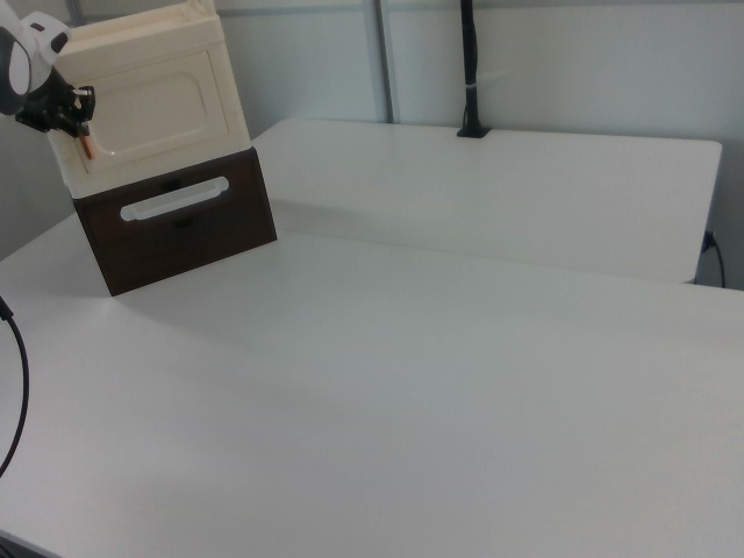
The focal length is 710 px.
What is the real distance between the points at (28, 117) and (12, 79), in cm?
24.4
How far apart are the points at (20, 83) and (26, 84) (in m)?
0.01
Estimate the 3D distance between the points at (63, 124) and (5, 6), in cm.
26.4
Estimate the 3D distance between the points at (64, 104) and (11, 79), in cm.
22.1
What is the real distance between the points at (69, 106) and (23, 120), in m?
0.08
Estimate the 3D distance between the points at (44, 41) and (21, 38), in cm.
4.8
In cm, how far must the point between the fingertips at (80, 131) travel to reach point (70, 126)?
2.3
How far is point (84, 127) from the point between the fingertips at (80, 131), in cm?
2.6
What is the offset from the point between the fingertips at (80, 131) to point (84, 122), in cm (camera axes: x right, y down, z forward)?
2.0, -0.9, -3.3
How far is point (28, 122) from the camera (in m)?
1.15
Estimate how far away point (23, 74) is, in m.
0.94
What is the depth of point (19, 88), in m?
0.93
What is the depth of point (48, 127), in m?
1.17
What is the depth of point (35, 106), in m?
1.08
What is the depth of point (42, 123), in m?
1.16
